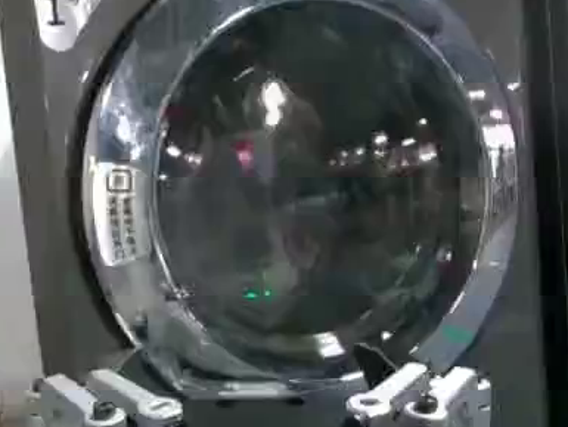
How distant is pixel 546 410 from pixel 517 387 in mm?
62

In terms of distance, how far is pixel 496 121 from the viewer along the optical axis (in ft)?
1.97

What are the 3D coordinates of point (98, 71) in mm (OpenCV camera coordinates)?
(-198, -151, 504)

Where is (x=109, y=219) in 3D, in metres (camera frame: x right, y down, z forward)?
(-0.175, 0.006, 0.473)

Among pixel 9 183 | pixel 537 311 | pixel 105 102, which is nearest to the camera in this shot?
pixel 105 102

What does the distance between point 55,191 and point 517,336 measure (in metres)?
0.63

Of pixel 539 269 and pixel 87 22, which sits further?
pixel 539 269

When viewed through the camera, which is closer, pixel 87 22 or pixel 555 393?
pixel 87 22

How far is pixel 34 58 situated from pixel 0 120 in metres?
0.89

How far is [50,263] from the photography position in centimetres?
51.2

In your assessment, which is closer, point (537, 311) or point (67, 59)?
point (67, 59)

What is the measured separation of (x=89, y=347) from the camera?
0.52 meters

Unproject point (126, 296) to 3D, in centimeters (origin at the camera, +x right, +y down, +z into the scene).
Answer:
(-16.1, 8.4, 47.9)

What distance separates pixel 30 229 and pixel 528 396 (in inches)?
27.22

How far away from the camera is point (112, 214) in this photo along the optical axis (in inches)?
18.67

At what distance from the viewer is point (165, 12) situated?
0.49m

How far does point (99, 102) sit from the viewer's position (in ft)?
1.58

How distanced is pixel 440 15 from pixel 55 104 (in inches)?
17.09

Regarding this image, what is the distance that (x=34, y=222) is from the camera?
0.51 metres

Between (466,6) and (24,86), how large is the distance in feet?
1.86

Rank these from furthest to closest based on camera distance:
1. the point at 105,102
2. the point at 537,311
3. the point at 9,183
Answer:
the point at 9,183, the point at 537,311, the point at 105,102

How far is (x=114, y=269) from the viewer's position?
0.48 m

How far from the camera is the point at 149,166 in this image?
48.5cm
